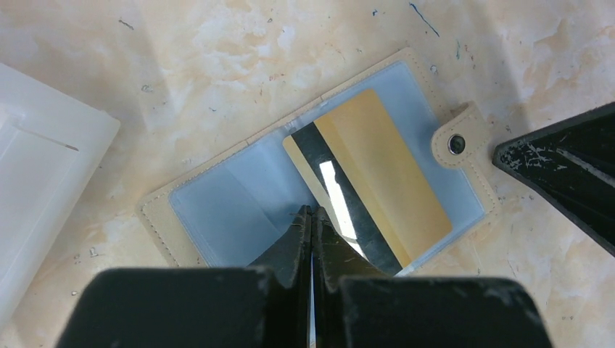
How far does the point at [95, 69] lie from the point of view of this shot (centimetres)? It's 14.2 cm away.
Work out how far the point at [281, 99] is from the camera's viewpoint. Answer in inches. 6.2 in.
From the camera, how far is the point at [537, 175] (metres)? 0.150 m.
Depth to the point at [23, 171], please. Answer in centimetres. Roughly 10.2 cm.
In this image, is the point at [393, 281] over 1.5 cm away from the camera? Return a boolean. true
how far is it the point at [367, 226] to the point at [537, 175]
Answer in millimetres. Straight line: 86 mm.
